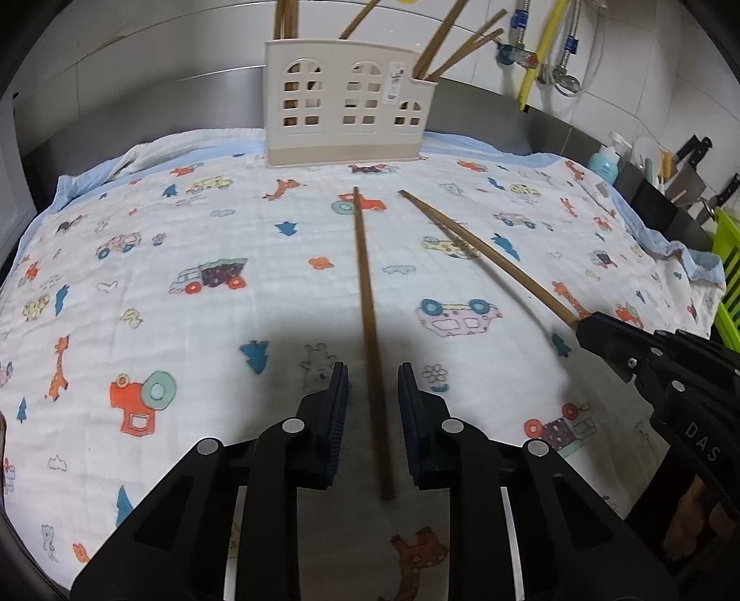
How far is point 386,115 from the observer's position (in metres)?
0.268

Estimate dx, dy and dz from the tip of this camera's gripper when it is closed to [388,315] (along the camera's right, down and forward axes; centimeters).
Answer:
(0.9, -2.6, 2.8)

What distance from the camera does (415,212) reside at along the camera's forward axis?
0.235 meters

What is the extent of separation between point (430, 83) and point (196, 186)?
0.917 ft

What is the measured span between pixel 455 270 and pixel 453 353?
68mm

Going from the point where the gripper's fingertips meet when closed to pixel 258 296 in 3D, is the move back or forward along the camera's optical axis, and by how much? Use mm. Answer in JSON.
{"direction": "forward", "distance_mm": 23}

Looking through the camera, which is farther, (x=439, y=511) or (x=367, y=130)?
(x=367, y=130)

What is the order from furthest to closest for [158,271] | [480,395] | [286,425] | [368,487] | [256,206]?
[256,206] > [158,271] > [480,395] > [368,487] > [286,425]

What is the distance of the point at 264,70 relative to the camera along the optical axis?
197 mm

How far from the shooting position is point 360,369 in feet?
0.437

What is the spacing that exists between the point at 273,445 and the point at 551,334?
6.98 inches

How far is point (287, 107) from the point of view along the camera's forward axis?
0.228 metres

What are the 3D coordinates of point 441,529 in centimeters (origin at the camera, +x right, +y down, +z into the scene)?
(2.8, 9.4, 8.6)

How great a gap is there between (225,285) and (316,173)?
16.5 centimetres

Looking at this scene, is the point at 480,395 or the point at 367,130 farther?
the point at 367,130

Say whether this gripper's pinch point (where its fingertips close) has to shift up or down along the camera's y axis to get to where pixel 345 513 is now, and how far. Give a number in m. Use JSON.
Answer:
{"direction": "down", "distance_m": 0.049}

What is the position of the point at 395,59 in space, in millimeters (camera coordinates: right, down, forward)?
(23, -245, 215)

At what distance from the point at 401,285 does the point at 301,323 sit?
6.6cm

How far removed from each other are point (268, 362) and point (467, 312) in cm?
11.7

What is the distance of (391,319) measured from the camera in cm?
15.7

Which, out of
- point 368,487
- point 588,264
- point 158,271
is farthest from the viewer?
point 588,264

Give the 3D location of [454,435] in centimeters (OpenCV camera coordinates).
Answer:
(2.3, 3.9, 7.2)

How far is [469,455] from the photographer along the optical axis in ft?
0.211

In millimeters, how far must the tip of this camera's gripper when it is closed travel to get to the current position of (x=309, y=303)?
54

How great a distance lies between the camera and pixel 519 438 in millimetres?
116

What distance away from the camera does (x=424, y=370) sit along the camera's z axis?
0.453ft
